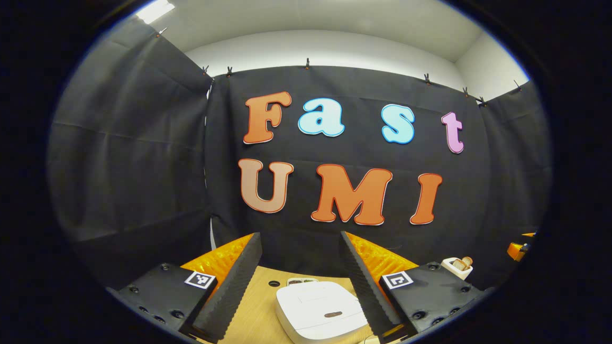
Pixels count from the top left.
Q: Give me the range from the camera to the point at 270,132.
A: 33.0 inches
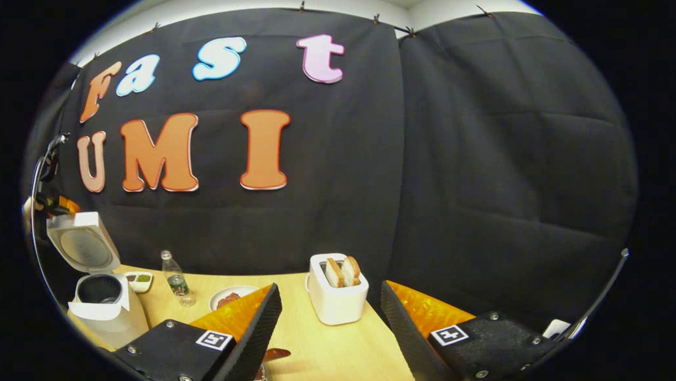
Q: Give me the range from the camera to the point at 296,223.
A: 30.1 inches
